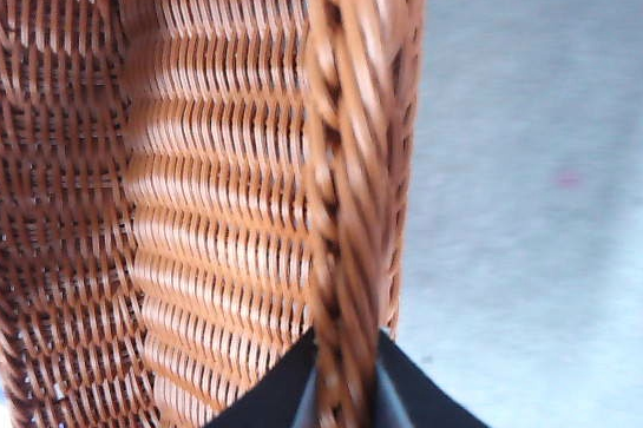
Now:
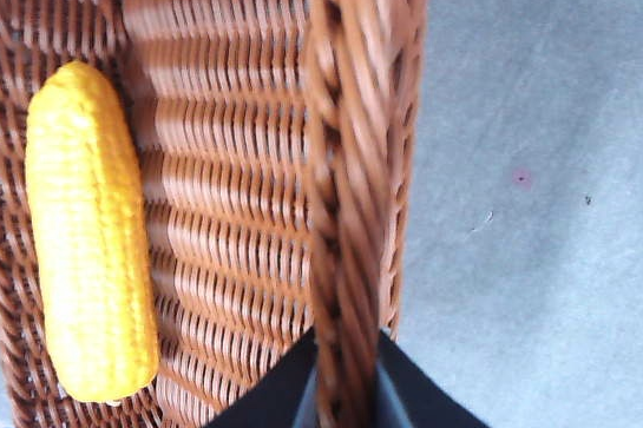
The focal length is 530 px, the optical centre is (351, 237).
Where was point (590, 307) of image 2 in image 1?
out of view
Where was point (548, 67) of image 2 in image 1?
[591, 66]
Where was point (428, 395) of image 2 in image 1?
on the gripper
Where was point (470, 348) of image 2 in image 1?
[521, 356]
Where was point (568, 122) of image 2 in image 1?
[615, 120]
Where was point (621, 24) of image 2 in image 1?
out of view
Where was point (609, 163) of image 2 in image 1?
out of view
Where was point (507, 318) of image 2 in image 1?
[560, 325]
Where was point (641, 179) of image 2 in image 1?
out of view
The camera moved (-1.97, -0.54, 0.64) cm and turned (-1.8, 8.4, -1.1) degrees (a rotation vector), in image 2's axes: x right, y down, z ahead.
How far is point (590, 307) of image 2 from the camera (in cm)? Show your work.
Match in image 1: out of view, so can't triangulate
Depth by eye ≈ 30.9 cm
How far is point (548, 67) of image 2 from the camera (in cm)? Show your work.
Match in image 1: (591, 66)
Lens distortion: small
Corrected for the turn = (591, 66) rotated by (1.8, -8.4, 1.1) degrees = (508, 61)
Parallax in x = 508 − 548 = -40 px
Pixels from centre = 508 − 351 = 157 px
Depth = (focal length × move right − pixels from centre × move ahead) ÷ parallax = (530 × (-1.97) − 157 × 0.64) ÷ (-40) = (-1044.1 − 100.48) ÷ (-40) = -1144.58 ÷ (-40) = 28.6 cm
